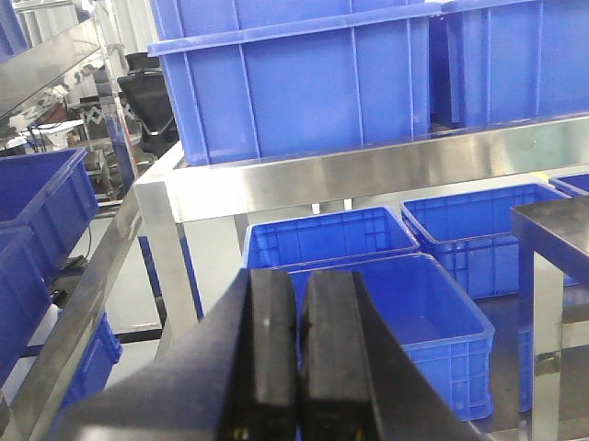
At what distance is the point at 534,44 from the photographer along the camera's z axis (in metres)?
0.571

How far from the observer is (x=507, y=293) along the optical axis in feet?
3.610

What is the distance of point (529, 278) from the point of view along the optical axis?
21.87 inches

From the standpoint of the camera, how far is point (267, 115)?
0.571 meters

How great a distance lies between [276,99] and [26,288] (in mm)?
571

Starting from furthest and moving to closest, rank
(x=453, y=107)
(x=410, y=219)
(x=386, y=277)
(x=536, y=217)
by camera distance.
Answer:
(x=410, y=219), (x=386, y=277), (x=453, y=107), (x=536, y=217)

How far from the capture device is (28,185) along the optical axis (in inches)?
43.72

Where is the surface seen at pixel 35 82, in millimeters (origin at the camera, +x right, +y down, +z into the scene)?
(-427, -203, 784)

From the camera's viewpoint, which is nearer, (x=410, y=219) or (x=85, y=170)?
(x=85, y=170)

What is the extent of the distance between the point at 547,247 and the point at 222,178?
0.374 meters

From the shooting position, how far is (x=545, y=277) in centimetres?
54.6

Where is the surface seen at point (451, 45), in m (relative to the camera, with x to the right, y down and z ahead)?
(0.216, -0.201, 0.593)

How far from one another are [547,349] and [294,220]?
31.64 inches

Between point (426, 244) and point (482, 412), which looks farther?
point (426, 244)

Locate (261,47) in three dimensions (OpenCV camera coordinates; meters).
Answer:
(-0.027, -0.183, 0.543)

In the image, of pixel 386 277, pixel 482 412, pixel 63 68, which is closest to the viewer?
pixel 482 412

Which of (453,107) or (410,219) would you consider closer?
(453,107)

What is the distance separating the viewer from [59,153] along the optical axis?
3.569 feet

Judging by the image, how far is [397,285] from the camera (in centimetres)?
101.5

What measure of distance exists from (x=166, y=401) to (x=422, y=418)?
0.036 meters

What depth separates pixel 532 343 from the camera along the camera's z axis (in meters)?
0.579

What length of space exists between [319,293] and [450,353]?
2.309 ft

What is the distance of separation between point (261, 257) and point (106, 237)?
50.6 centimetres
